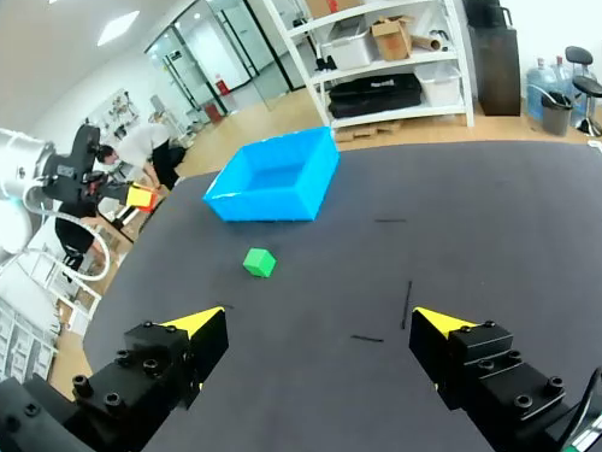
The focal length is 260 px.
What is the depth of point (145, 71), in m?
3.287
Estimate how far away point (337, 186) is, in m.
0.436
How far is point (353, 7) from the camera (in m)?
1.166
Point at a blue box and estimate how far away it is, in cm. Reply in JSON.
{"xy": [266, 201], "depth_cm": 39.4}
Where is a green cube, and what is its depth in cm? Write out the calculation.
Pixel: (259, 259)
Edges: (245, 255), (273, 269)
Apparent size = √((273 - 245)² + (269 - 255)²) = 31 px
Actual size ≈ 4.6 cm
Depth = focal length × actual size / apparent size = 260 × 4.6 / 31 = 38.6 cm
